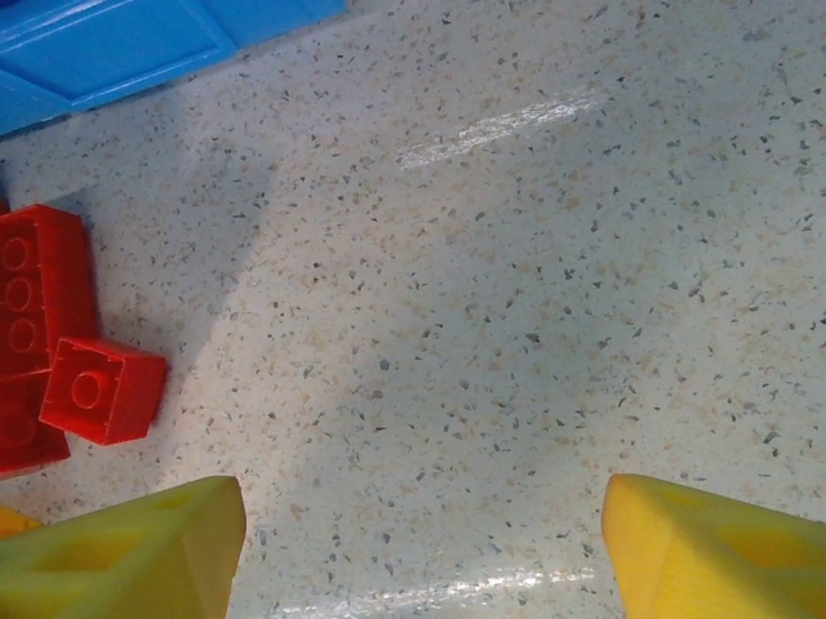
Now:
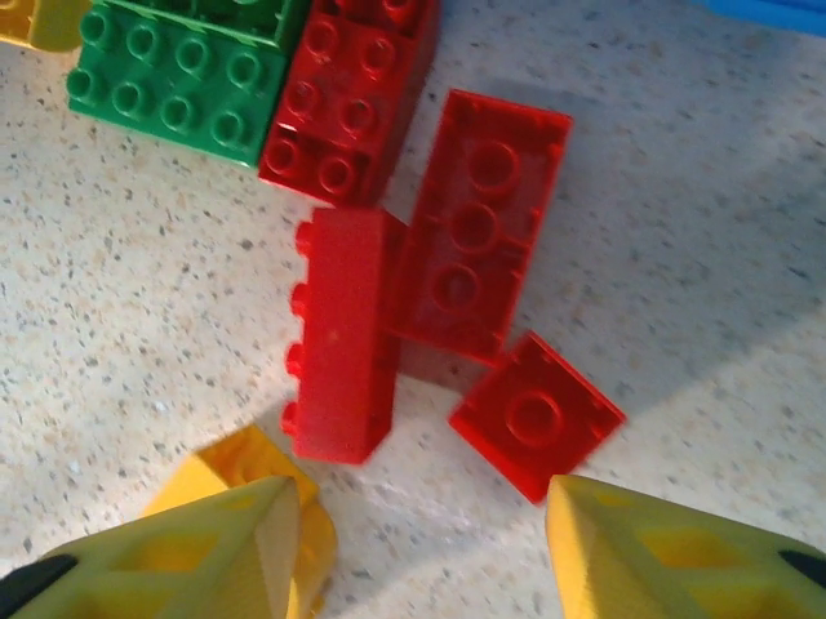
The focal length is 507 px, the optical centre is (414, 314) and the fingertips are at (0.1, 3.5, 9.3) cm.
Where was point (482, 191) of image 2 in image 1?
[15, 270]
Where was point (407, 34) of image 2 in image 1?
out of view
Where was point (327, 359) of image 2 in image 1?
out of view
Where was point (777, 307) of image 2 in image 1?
[238, 243]
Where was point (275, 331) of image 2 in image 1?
out of view
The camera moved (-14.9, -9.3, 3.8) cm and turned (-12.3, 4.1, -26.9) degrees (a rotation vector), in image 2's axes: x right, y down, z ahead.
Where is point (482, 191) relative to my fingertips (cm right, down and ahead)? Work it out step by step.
In image 1: (15, 270)
Lens distortion: small
Without the rotation = (15, 270) rotated by (12.3, -4.1, 26.9) degrees = (16, -63)
Parallax in x = 16 - 482 = -466 px
Pixels from centre = 16 - 414 = -398 px
Depth = (focal length * move right - pixels from centre * move ahead) / parallax = (507 * (-14.9) - (-398) * 3.8) / (-466) = (-7554.3 - (-1512.4)) / (-466) = -6041.9 / (-466) = 13.0 cm
Right of the camera = (x - centre x) * depth / focal length = (482 - 414) * 13.0 / 507 = 1.7 cm
Down from the camera = (y - centre y) * depth / focal length = (191 - 314) * 13.0 / 507 = -3.2 cm
From the fingertips = (right, down, depth) - fingertips = (1.7, -3.2, 13.0) - (0.1, 3.5, 9.3) = (1.6, -6.7, 3.7) cm
Is that point where the fingertips would close? no
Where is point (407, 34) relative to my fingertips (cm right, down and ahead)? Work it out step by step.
In image 1: out of view, so can't triangulate
Estimated depth ≈ 13.2 cm
Right of the camera = (x - centre x) * depth / focal length = (407 - 414) * 13.2 / 507 = -0.2 cm
Down from the camera = (y - centre y) * depth / focal length = (34 - 314) * 13.2 / 507 = -7.3 cm
From the fingertips = (right, down, depth) - fingertips = (-0.2, -7.3, 13.2) - (0.1, 3.5, 9.3) = (-0.3, -10.8, 3.9) cm
Is that point where the fingertips would close? no
